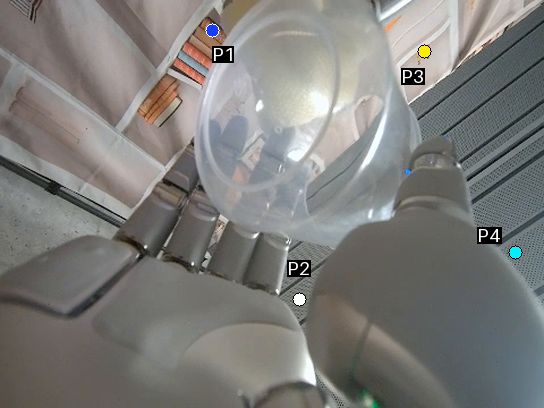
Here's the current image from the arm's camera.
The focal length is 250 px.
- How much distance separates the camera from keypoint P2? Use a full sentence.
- The photo places keypoint P2 at a depth of 145 cm.
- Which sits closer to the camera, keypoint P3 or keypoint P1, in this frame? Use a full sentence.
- Between keypoint P3 and keypoint P1, the one closer to the camera is keypoint P1.
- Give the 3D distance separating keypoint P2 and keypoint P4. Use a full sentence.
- Keypoint P2 and keypoint P4 sit about 101 cm from each other.
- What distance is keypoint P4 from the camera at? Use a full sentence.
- The z-distance from the camera to keypoint P4 is 125 cm.
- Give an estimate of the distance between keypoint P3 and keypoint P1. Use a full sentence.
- The direct distance between keypoint P3 and keypoint P1 works out to 62 cm.
